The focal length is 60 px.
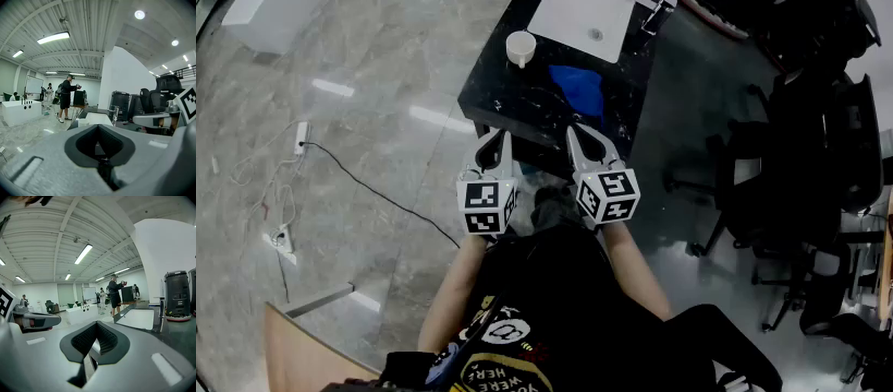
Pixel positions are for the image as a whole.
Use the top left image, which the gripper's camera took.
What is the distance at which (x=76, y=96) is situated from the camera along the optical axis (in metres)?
1.93

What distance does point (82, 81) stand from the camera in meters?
4.59

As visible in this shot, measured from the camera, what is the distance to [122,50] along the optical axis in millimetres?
2542

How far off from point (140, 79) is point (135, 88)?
683 mm

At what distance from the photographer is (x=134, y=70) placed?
252.9 centimetres

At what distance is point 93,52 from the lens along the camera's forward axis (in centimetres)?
202.8

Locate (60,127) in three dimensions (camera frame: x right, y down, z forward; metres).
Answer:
(-1.278, 1.011, 1.661)

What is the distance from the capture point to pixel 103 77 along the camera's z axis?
67.11 inches

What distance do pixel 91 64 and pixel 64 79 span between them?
102.67 inches

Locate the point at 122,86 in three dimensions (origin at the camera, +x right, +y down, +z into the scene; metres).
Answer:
(1.054, -0.506, 2.365)

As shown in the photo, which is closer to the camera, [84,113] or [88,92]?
[84,113]

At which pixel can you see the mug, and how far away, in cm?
[83,122], 39.6 cm

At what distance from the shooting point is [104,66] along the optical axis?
5.530 feet

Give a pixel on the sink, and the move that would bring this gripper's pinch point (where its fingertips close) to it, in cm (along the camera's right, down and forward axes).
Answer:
[99, 118], offset (2.1, 22.3, 65.2)

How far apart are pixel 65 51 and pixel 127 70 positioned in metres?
3.03

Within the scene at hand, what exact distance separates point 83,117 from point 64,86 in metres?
1.72

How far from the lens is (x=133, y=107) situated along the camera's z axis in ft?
6.72

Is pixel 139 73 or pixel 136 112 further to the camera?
pixel 139 73
